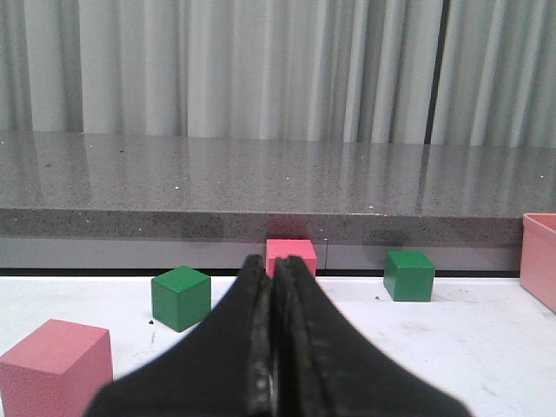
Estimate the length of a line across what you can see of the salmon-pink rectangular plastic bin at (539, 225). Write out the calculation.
True span ≈ 11.4 cm
Edge pixels: (538, 213), (538, 298)
Apparent span = 298 - 213 = 85 px
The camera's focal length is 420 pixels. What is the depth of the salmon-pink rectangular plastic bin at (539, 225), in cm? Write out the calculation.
Depth = focal length · true span / apparent span = 420 · 11.4 / 85 = 56.3 cm
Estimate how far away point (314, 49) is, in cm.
113.2
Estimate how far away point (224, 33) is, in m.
1.136
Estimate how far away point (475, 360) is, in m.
0.440
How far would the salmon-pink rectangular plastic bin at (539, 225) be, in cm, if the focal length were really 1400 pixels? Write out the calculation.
Depth = focal length · true span / apparent span = 1400 · 11.4 / 85 = 187.8 cm
